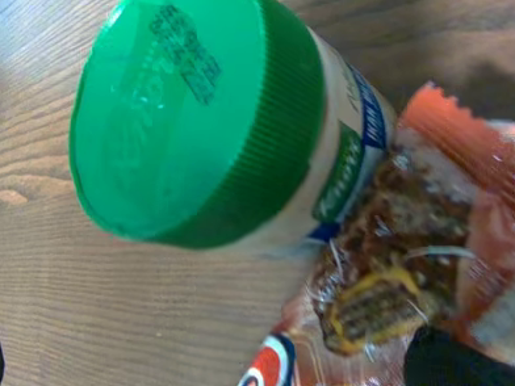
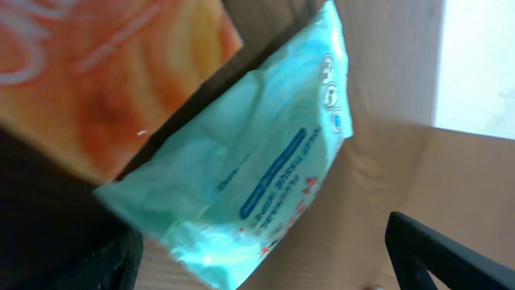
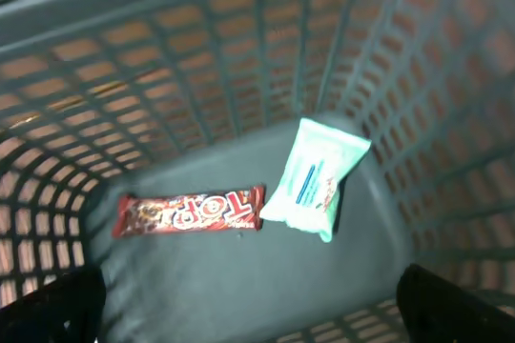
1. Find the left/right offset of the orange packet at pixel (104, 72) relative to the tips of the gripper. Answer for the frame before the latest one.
Close to 3.0 cm to the left.
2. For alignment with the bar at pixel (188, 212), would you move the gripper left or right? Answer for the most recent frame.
Left, that's it.
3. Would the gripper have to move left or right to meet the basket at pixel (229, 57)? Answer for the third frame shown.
Easy: left.
